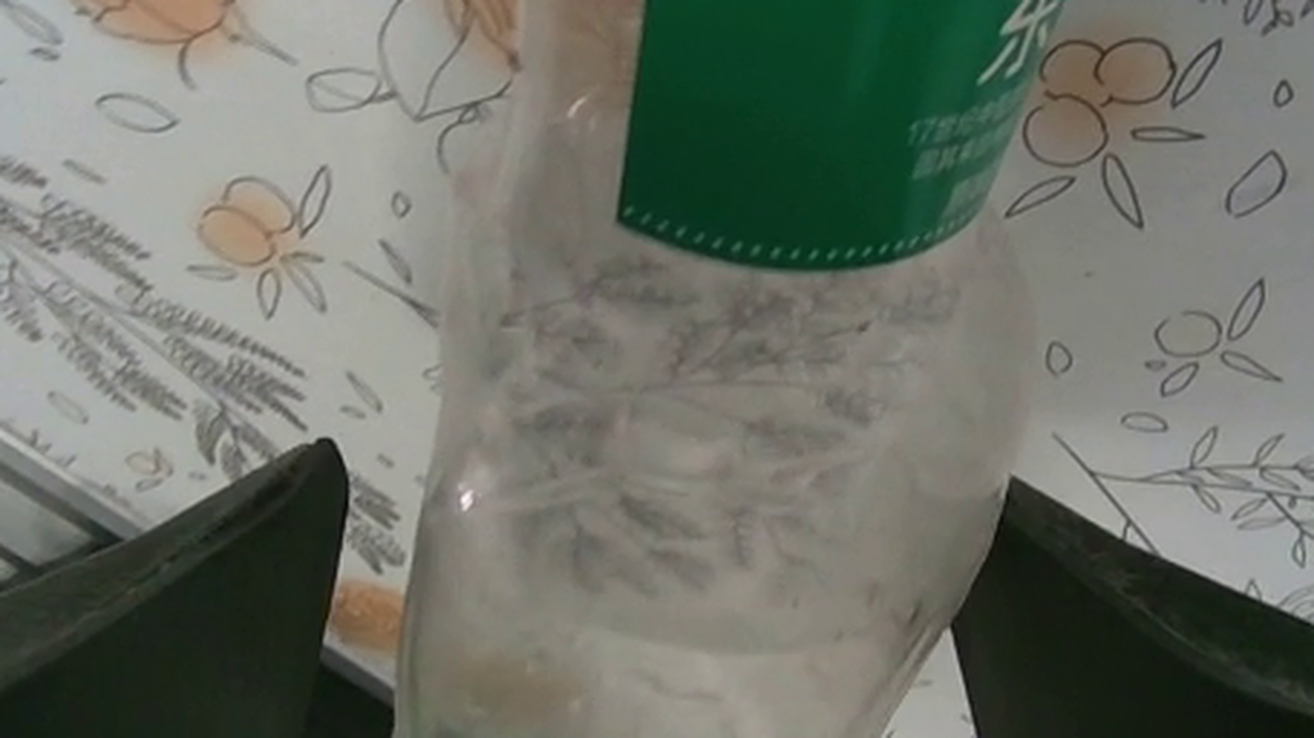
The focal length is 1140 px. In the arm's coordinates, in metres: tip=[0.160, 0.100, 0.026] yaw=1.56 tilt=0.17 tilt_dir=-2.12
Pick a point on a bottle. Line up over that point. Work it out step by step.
Bottle: pixel (710, 575)
Spot straight below the gripper: (656, 366)
Gap right in the picture ≈ 0.013 m
Gap up in the picture ≈ 0.020 m (measured in the arm's xy plane; from this camera angle, the point appears below the landing spot)
Picture right, in the arm's axes = (cos(yaw), sin(yaw)) = (cos(1.56), sin(1.56)) = (0.011, 1.000)
Picture up, in the arm's axes = (-sin(yaw), cos(yaw)) = (-1.000, 0.011)
Move = gap right * picture right + gap up * picture up = 0.013 * (0.011, 1.000) + 0.020 * (-1.000, 0.011) = (-0.020, 0.013) m
Goal = tip + move = (0.160, 0.100) + (-0.020, 0.013) = (0.140, 0.113) m
Distance to move = sqrt((-0.020)^2 + 0.013^2) = 0.024 m
Lined up before moving (within 0.02 m)? 0.024 >= 0.02, so no
